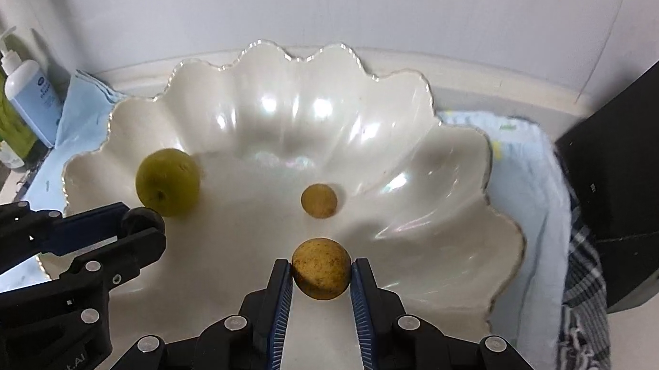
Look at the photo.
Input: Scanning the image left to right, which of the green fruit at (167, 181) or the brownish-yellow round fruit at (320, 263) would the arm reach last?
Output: the brownish-yellow round fruit
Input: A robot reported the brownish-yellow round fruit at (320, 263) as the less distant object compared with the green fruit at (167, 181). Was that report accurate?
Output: yes
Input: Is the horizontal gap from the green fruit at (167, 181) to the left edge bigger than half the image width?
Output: no
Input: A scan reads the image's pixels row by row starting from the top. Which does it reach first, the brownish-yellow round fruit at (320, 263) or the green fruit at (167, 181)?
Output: the green fruit
